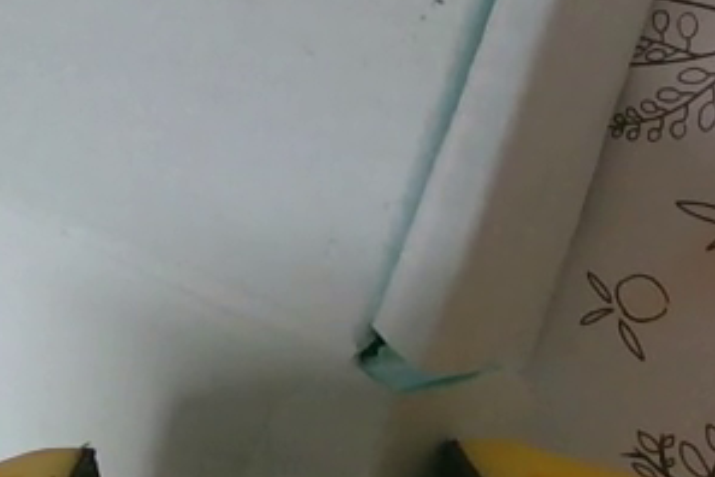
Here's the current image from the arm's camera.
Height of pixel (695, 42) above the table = 0.0 cm
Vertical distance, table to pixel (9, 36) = 4.1 cm
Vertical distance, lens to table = 12.0 cm
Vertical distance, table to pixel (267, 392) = 3.9 cm
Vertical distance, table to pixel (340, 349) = 4.0 cm
